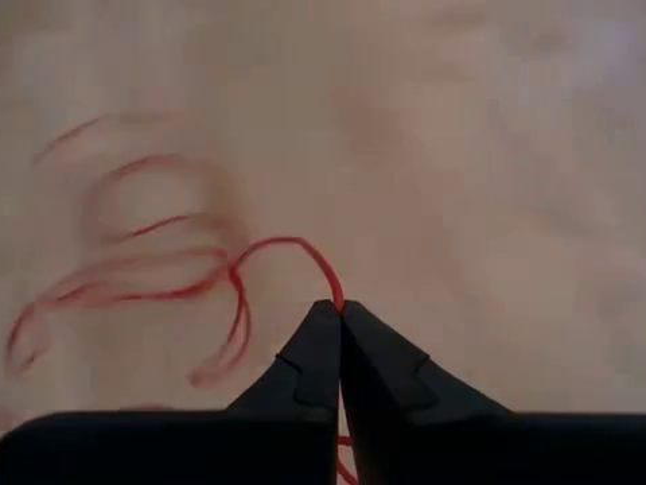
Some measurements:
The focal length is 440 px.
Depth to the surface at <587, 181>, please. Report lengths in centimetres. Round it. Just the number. 26
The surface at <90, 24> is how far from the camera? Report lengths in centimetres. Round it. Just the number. 33
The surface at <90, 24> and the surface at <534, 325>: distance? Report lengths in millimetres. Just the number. 368
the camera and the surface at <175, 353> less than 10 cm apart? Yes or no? No.
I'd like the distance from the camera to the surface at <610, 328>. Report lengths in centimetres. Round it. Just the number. 22
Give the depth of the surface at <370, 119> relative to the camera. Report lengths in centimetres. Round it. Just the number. 28
